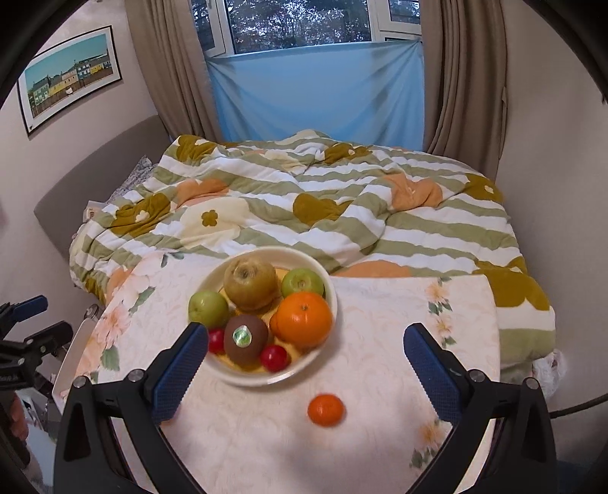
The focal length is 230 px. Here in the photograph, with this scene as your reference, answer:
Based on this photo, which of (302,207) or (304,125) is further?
(304,125)

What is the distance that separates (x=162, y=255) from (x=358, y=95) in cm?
128.3

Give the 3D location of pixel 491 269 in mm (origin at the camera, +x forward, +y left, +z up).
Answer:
(432, -451, -24)

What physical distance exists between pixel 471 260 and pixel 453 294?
0.937 ft

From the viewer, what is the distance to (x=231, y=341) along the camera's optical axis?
0.780 ft

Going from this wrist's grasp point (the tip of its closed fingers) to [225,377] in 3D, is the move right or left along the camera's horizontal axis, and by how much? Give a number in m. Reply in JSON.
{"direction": "left", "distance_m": 0.088}

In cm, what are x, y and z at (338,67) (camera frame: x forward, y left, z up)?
(96.8, -18.5, 107.7)

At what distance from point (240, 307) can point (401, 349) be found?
0.683 feet

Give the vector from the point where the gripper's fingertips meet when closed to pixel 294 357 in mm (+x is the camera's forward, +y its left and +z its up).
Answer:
(128, 14, -78)

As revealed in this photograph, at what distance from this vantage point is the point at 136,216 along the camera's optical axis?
854 mm

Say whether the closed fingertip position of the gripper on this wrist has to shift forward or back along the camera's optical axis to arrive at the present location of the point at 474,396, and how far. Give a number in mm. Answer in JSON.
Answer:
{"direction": "back", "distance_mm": 78}

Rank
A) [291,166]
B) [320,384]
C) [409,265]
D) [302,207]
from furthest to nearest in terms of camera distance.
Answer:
[291,166] → [302,207] → [409,265] → [320,384]

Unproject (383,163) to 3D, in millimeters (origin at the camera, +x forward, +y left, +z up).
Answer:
(895, -333, 410)

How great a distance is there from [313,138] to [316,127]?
0.291 m

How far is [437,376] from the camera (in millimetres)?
72

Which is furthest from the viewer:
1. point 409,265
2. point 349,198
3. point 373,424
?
point 349,198

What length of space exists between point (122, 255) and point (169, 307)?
66.6cm

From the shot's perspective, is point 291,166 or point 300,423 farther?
point 291,166

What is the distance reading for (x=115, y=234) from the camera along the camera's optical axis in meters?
0.778

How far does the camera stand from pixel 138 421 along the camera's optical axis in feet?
0.135

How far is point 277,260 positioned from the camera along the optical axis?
1.136 feet

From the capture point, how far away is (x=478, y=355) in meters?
0.214

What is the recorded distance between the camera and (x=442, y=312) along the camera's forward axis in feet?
0.889

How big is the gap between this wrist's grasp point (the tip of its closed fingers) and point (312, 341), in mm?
102

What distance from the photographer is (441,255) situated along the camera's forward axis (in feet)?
1.741

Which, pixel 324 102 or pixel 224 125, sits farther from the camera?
pixel 224 125

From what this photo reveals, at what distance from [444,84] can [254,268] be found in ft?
4.101
